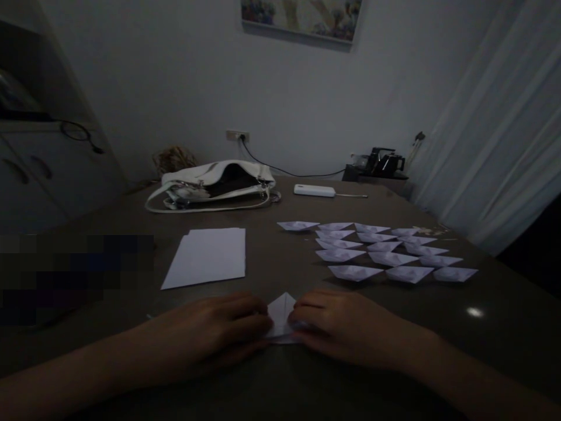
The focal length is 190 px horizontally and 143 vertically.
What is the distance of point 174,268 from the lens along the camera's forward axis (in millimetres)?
311

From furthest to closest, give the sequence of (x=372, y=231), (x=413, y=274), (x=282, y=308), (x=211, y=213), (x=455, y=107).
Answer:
(x=455, y=107) → (x=211, y=213) → (x=372, y=231) → (x=413, y=274) → (x=282, y=308)

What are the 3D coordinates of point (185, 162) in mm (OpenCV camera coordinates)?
(-585, -403, 1311)

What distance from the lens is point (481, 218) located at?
80.2cm

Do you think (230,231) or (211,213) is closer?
(230,231)

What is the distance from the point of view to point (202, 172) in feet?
2.035

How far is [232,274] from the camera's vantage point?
297 mm

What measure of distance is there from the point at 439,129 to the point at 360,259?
5.179 ft

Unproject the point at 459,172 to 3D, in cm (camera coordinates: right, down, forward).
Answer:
(112.2, -31.9, 100.4)

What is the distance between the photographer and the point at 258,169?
0.603 meters

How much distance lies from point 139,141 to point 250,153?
2.064ft

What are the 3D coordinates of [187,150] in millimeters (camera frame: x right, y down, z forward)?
(-567, -497, 1294)

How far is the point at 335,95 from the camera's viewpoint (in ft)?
3.915

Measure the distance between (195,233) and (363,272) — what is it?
1.098 feet

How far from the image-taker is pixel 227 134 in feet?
4.439

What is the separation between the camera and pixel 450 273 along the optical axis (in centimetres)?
28.3

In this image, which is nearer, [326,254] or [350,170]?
[326,254]

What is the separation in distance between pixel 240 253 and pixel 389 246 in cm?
29.6

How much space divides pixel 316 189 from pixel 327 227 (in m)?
0.286

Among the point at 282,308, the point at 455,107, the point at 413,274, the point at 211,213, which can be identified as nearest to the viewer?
the point at 282,308

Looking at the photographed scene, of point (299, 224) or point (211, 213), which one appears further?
point (211, 213)

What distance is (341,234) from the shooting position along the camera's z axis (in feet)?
1.289

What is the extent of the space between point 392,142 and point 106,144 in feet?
5.847
